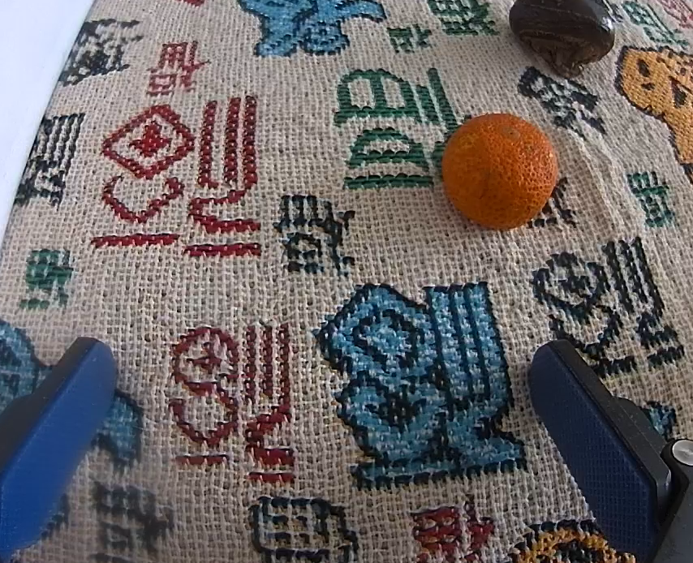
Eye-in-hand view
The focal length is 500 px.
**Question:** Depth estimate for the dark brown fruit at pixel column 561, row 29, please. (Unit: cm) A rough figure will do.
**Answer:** The dark brown fruit at pixel column 561, row 29 sits about 16cm away.

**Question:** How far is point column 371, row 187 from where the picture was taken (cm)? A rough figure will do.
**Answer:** Roughly 14cm.

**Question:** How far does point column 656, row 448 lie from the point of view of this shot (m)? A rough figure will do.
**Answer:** Estimated at 0.07m.

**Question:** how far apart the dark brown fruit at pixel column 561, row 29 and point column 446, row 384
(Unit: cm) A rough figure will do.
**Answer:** About 13cm.

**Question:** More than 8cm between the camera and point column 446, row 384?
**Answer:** Yes

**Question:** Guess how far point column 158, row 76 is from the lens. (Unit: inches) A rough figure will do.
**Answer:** It's about 6in away.

